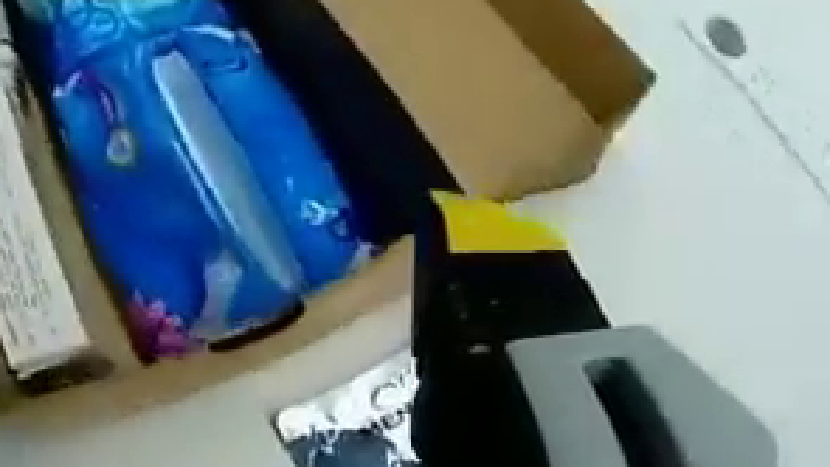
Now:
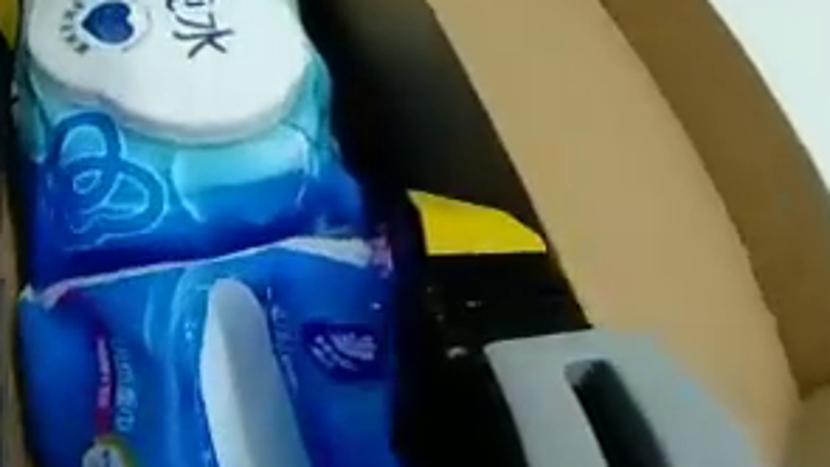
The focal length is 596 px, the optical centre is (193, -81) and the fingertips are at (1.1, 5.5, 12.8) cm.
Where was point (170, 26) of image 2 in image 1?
out of view
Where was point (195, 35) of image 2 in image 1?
out of view
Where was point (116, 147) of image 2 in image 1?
[90, 2]
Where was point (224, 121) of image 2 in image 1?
out of view
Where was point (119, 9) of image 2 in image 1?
out of view
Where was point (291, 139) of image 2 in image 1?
out of view
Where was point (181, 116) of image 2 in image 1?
out of view
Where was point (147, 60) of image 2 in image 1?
out of view
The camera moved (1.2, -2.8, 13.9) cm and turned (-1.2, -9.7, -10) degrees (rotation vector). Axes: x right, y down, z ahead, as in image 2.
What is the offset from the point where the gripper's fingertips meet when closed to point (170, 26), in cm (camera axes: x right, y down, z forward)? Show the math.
Match in image 1: out of view, so can't triangulate
Depth ~ 15.6 cm
Right of the camera = (x - centre x) * depth / focal length = (170 - 193) * 15.6 / 596 = -0.6 cm
Down from the camera = (y - centre y) * depth / focal length = (26 - (-81)) * 15.6 / 596 = 2.8 cm
Offset = (right, down, depth) - fingertips = (-0.6, 2.8, 15.6) - (1.1, 5.5, 12.8) = (-1.7, -2.7, 2.8) cm
If I closed now, would that point be between the fingertips? no
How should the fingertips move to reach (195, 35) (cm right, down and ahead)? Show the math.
Match in image 1: out of view, so can't triangulate
Depth ~ 15.4 cm
Right of the camera = (x - centre x) * depth / focal length = (195 - 193) * 15.4 / 596 = 0.1 cm
Down from the camera = (y - centre y) * depth / focal length = (35 - (-81)) * 15.4 / 596 = 3.0 cm
Offset = (right, down, depth) - fingertips = (0.1, 3.0, 15.4) - (1.1, 5.5, 12.8) = (-1.0, -2.5, 2.6) cm
If I closed now, would that point be between the fingertips? no
